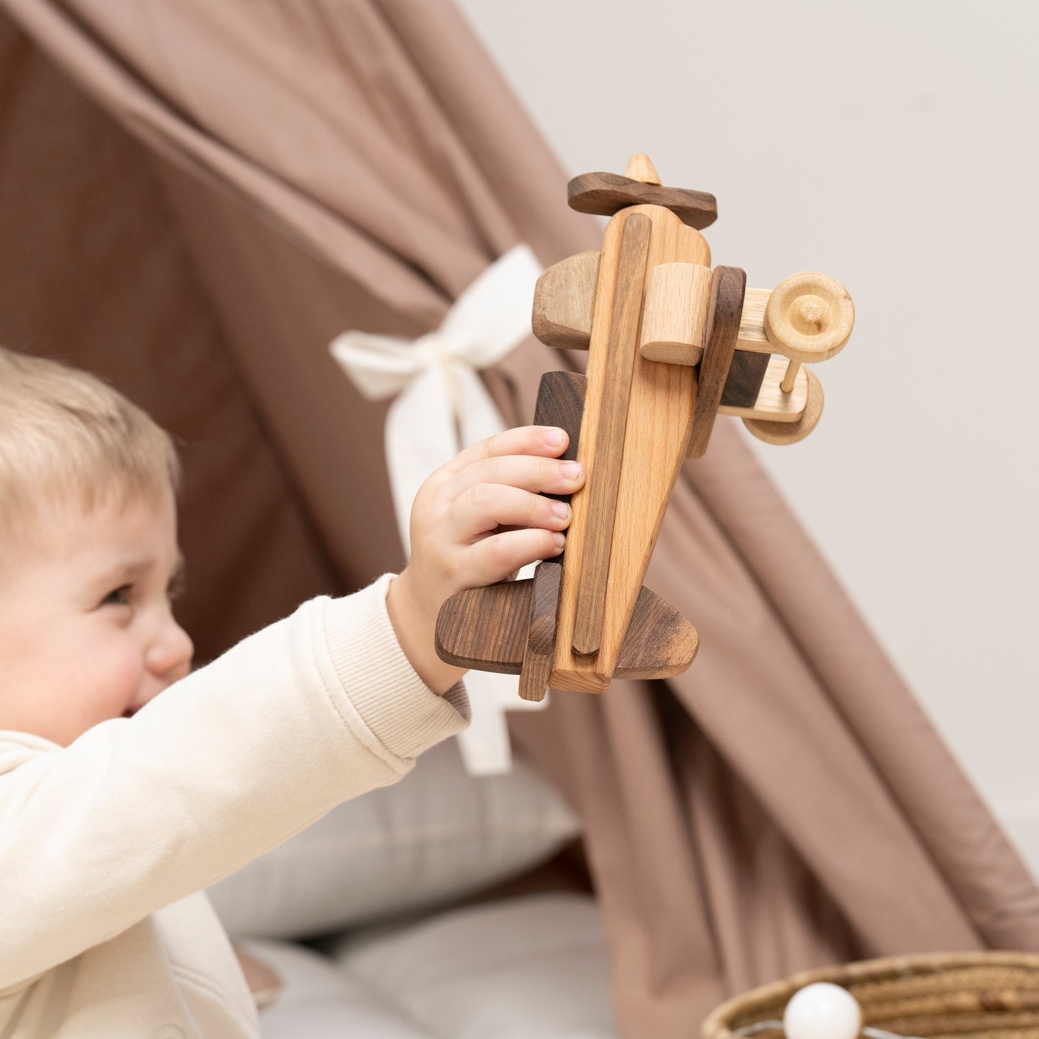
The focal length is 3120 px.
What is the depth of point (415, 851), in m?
2.51
